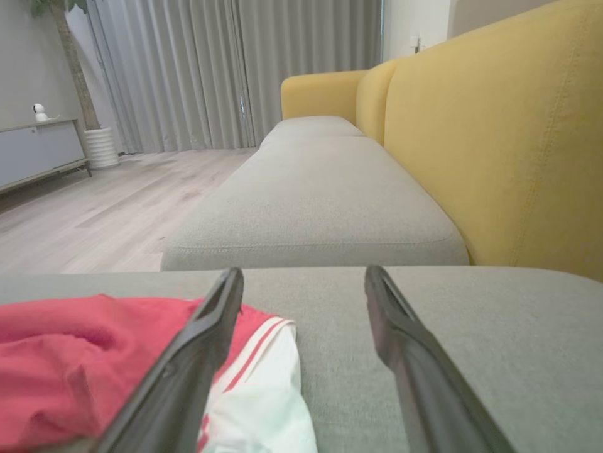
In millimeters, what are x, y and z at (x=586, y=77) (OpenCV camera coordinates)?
(340, -178, 369)

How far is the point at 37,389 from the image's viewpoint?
0.18 meters

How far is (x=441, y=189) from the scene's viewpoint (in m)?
0.71

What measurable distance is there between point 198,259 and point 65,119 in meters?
2.72

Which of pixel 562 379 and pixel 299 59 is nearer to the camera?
pixel 562 379

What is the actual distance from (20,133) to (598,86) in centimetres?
285.1

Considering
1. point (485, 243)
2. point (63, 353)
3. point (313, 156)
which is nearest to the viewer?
point (63, 353)

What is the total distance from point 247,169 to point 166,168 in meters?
2.18

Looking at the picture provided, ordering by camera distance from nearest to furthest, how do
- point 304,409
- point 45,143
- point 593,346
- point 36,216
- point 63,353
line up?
point 304,409 < point 63,353 < point 593,346 < point 36,216 < point 45,143

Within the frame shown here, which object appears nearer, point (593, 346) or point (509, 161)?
point (593, 346)

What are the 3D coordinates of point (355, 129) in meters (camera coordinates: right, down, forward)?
(0.287, -0.507, 1.679)

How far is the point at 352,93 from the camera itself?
2.52 m

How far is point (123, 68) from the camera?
11.150 ft

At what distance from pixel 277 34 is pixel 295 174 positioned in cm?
297.3

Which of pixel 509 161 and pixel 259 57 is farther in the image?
pixel 259 57

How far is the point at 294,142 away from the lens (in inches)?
50.88

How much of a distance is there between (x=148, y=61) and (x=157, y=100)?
386 millimetres

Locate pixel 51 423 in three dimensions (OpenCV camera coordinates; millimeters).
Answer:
(-145, 114, 164)

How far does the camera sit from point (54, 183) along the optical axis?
2.61 meters

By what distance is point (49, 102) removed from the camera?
2636 millimetres

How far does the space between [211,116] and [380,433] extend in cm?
375.4

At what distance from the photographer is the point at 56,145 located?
2.36m

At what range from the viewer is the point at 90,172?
2.71 metres
